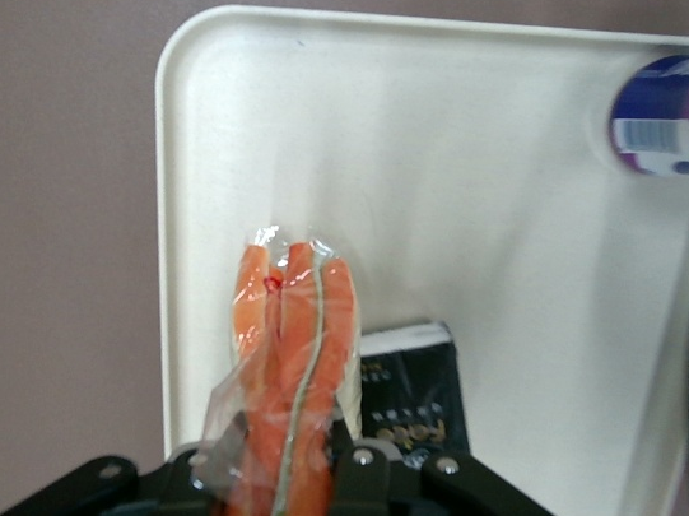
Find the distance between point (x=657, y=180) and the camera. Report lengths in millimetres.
230 mm.
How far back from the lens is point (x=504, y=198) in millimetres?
228 mm.
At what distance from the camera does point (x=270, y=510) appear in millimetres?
113 mm.
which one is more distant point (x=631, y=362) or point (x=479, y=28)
Point (x=631, y=362).
